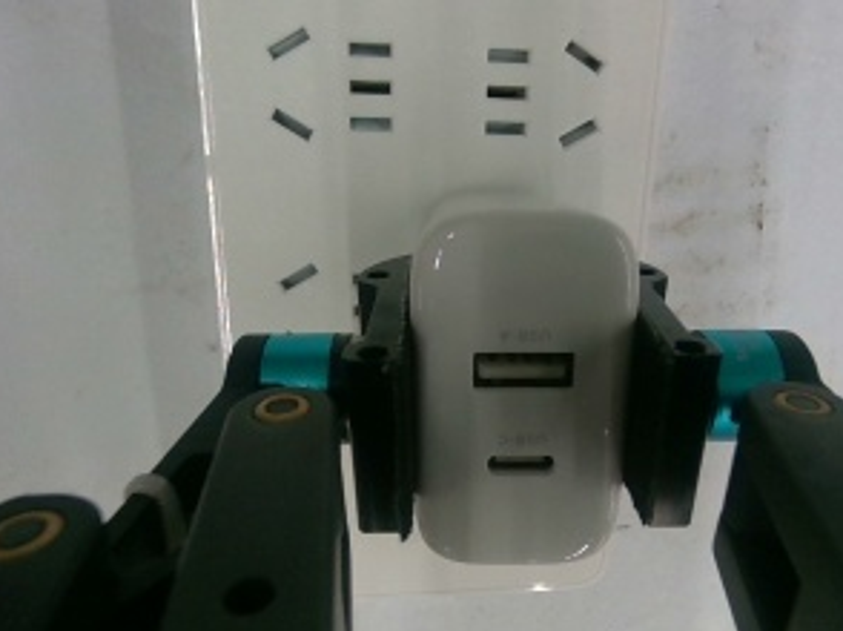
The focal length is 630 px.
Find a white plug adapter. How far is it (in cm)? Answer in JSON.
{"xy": [526, 268], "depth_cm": 8.7}
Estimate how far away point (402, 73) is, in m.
0.11
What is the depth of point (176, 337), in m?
0.15
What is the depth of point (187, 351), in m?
0.15
